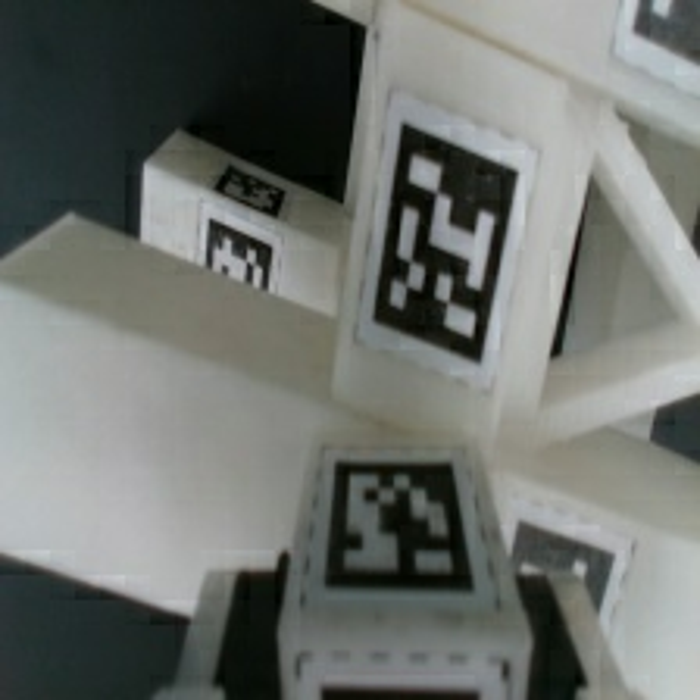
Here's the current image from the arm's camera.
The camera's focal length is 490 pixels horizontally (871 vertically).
The square tag seen at <448, 223> has a width of 2.4 centimeters.
The depth of the square tag seen at <448, 223> is 8.3 centimeters.
